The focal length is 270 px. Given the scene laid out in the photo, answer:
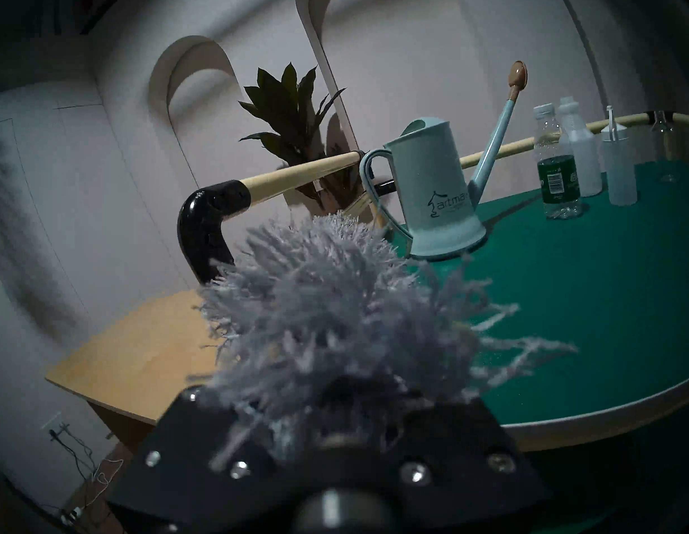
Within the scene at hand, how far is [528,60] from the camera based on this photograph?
1.055m

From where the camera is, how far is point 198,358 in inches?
19.18

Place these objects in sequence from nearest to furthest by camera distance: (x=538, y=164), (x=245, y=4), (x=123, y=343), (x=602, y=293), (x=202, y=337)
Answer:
(x=602, y=293), (x=538, y=164), (x=202, y=337), (x=123, y=343), (x=245, y=4)

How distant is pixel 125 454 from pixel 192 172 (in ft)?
6.749

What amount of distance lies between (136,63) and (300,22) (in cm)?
128.7

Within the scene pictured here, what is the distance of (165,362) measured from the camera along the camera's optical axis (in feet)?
1.705

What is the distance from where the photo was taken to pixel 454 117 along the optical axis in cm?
140.9

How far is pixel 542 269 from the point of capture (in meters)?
0.321

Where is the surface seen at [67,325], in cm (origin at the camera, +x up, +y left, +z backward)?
(-35.6, 165.0, -130.0)

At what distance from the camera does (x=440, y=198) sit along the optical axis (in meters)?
0.418

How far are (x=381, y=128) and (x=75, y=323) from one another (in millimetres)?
2192

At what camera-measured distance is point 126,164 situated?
1.859 metres

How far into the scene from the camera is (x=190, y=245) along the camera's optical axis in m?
0.189

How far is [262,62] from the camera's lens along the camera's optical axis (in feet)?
4.477

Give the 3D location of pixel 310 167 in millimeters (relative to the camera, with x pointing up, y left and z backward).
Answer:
(143, 48, -384)

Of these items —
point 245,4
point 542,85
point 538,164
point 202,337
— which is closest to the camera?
point 538,164

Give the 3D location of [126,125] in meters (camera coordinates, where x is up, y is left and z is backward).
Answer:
(1.064, 1.627, -1.715)

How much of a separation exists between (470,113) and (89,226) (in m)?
2.454

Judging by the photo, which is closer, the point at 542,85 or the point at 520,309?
the point at 520,309

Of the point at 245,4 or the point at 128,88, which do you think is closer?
the point at 245,4

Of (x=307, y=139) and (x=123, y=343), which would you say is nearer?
(x=123, y=343)

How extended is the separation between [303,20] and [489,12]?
3.060 ft

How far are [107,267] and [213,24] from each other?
169.7 centimetres
